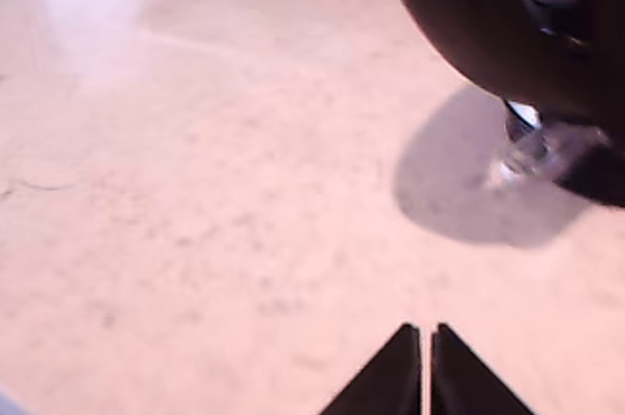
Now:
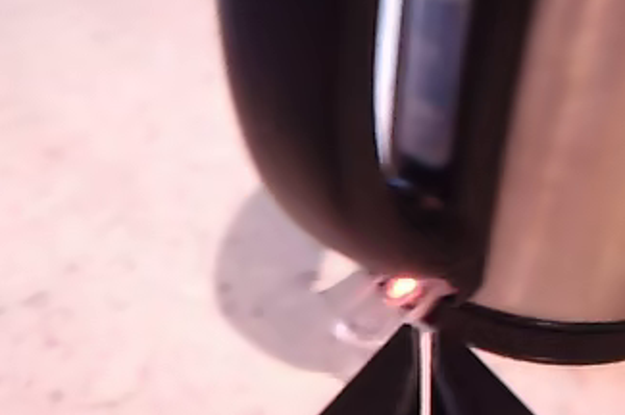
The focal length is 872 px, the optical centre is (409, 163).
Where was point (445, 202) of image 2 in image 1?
[588, 43]
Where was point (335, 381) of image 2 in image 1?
[512, 249]
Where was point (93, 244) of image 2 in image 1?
[286, 179]
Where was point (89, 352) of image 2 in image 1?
[290, 250]
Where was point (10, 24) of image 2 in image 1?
[205, 46]
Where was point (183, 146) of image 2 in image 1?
[357, 105]
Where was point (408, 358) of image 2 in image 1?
on the gripper
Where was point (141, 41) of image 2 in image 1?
[314, 40]
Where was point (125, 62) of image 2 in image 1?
[302, 56]
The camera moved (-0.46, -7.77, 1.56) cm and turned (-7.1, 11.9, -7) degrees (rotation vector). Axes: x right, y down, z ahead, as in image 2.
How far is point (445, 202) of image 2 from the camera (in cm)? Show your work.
Same point in image 1: (588, 43)
Lens distortion: small
Without the rotation = (588, 43) rotated by (7.1, -11.9, 7) degrees = (427, -54)
Shift in y = -54 - 202 = -256 px
Pixels from centre = -54 - 163 = -217 px
Depth = (focal length × move down - pixels from centre × move ahead) / shift = (872 × (-7.77) - (-217) × 1.56) / (-256) = (-6775.44 - (-338.52)) / (-256) = -6436.92 / (-256) = 25.1 cm
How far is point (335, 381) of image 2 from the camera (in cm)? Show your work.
Same point in image 1: (512, 249)
Lens distortion: small
Without the rotation = (512, 249) rotated by (7.1, -11.9, 7) degrees = (326, 141)
Shift in y = 141 - 381 = -240 px
Pixels from centre = 141 - 163 = -22 px
Depth = (focal length × move down - pixels from centre × move ahead) / shift = (872 × (-7.77) - (-22) × 1.56) / (-240) = (-6775.44 - (-34.32)) / (-240) = -6741.12 / (-240) = 28.1 cm
